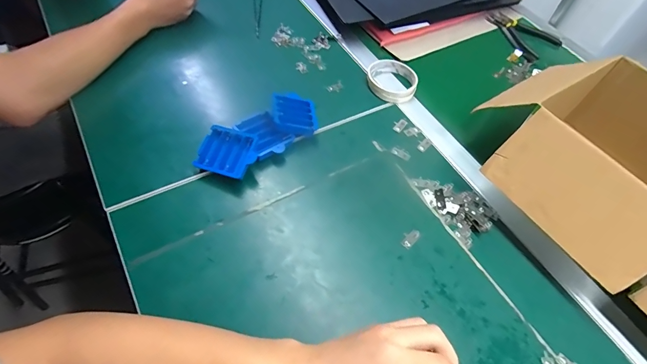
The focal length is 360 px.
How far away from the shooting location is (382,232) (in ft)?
1.495

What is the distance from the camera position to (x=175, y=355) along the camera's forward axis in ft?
1.022

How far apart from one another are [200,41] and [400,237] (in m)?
0.498

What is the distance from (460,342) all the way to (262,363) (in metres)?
0.224

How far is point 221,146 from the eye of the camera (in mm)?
485

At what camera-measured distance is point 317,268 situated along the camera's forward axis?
1.391 feet

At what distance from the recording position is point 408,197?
48.9cm

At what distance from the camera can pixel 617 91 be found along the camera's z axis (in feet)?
1.750

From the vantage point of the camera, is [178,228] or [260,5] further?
[260,5]

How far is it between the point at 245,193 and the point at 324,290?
0.168 m

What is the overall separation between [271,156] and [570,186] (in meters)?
0.376

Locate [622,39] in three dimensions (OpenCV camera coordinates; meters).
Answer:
(0.843, -0.401, 0.980)

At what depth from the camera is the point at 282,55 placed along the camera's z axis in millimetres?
632

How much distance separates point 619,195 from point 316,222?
1.113 ft

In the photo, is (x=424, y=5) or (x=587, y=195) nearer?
(x=587, y=195)

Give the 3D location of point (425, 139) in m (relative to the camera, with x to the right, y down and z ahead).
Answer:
(0.160, -0.067, 0.555)

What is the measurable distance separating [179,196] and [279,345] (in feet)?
0.788

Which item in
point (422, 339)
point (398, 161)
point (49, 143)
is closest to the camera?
point (422, 339)

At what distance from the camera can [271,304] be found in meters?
0.396

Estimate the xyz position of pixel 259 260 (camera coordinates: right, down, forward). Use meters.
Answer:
(-0.075, 0.094, 0.425)

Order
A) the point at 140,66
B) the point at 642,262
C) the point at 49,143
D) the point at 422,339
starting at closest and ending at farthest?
the point at 422,339, the point at 642,262, the point at 140,66, the point at 49,143

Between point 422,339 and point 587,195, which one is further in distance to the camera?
point 587,195

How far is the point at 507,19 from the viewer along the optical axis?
29.55 inches
